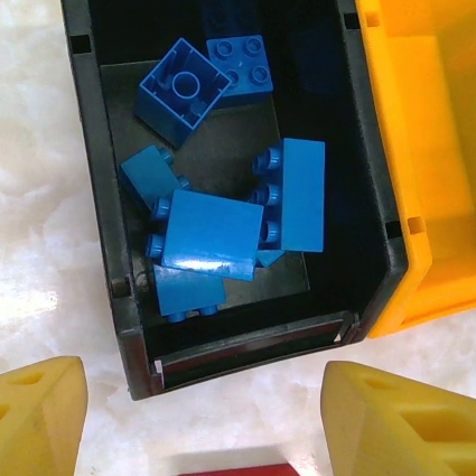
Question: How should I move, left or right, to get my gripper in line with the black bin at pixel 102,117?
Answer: To center on the black bin at pixel 102,117, the arm must translate left.

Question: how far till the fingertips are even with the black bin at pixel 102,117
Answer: The axial distance from the jaws to the black bin at pixel 102,117 is 9.0cm.

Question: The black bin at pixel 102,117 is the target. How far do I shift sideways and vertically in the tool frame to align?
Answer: To line the gripper up with the black bin at pixel 102,117 in its own frame, it should move 3.7cm left and 3.6cm up.

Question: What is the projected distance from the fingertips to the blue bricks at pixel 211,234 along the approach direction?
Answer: Measured along the approach axis, the fingertips are short of the blue bricks at pixel 211,234 by 8.7cm.

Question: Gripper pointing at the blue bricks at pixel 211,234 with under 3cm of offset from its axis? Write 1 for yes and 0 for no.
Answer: 1

